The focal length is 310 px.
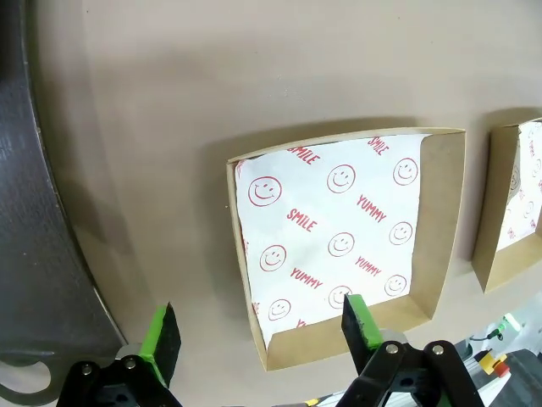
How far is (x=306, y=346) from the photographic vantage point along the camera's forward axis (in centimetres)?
20.0

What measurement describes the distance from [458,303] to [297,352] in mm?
184

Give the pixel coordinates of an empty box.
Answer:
[442, 230]

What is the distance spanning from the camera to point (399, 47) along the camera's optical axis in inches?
6.04

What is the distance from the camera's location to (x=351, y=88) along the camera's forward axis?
0.159 metres

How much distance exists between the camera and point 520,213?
22.8 centimetres

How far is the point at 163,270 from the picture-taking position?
18.0 centimetres

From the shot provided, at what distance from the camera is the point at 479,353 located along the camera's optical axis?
61.9 cm

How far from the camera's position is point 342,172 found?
0.168 m

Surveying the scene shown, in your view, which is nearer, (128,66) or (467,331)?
(128,66)

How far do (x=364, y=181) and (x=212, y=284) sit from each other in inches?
4.46

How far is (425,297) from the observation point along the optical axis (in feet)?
0.673

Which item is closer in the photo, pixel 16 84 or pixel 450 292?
pixel 16 84

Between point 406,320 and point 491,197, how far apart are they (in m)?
0.118

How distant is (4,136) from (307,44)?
0.573 feet

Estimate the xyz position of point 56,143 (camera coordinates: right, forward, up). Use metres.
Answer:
(-0.114, 0.138, 0.036)

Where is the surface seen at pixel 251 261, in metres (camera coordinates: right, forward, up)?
(-0.008, 0.170, -0.029)

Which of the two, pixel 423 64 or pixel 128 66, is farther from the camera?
pixel 423 64
